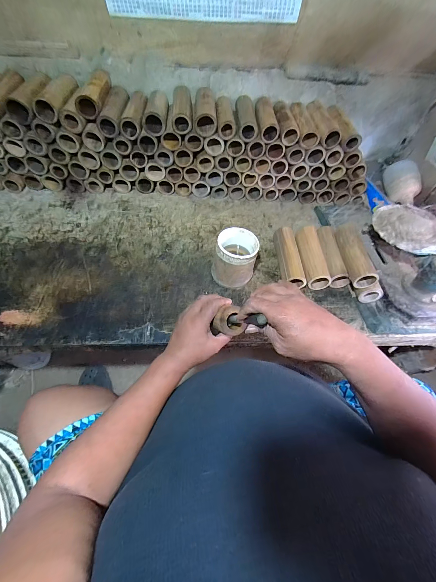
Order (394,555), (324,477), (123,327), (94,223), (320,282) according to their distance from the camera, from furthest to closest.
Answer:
(94,223)
(320,282)
(123,327)
(324,477)
(394,555)

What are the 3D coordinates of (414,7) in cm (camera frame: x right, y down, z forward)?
(46.5, -67.1, 62.1)

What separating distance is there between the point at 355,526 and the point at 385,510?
0.033 meters

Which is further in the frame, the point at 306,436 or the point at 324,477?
the point at 306,436

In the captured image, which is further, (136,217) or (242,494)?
(136,217)

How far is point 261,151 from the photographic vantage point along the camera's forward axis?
75.8 cm

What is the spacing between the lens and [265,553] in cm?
18.2

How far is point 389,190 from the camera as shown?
2.887 ft

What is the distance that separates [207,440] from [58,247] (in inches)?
25.60

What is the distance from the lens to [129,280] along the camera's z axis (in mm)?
661

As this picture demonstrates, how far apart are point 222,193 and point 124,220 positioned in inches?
12.81

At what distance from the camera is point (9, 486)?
0.422 metres

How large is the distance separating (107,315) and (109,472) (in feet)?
1.155

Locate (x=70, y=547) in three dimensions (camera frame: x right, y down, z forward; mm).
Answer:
(-120, 208, 213)

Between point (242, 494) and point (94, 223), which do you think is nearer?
point (242, 494)

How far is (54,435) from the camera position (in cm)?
45.8

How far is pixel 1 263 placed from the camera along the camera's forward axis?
663 mm

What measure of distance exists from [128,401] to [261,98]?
87.9 centimetres

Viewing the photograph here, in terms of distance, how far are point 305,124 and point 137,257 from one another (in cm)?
59.4

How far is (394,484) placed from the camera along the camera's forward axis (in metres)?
0.239

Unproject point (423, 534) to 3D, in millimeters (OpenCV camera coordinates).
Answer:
(154, 183, 197)

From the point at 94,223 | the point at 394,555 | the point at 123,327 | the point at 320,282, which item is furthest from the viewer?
the point at 94,223

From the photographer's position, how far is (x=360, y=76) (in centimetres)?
76.4
